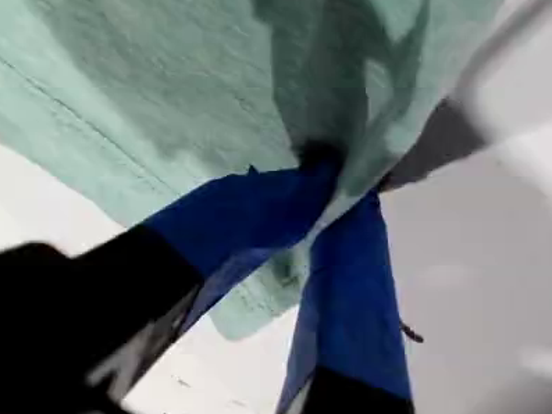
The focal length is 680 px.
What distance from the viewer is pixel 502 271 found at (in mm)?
165

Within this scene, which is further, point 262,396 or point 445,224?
point 262,396

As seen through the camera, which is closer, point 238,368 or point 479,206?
point 479,206

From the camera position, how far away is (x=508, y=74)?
129 mm

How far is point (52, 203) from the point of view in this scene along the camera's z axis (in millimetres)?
199

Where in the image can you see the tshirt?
(160, 13)

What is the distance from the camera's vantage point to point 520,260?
0.526ft

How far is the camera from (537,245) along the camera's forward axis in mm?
155

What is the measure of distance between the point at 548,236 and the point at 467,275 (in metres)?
0.024

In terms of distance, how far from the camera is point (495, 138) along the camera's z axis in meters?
0.139

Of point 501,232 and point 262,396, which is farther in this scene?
point 262,396

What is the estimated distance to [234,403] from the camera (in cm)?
24.9

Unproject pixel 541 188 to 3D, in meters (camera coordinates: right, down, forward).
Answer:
(0.057, -0.004, 0.144)

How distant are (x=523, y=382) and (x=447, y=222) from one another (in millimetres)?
65

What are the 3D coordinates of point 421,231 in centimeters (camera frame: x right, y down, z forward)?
(3.6, 0.6, 16.4)

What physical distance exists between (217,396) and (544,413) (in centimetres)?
11.4

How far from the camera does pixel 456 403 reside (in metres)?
0.209

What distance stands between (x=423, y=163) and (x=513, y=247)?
0.032m
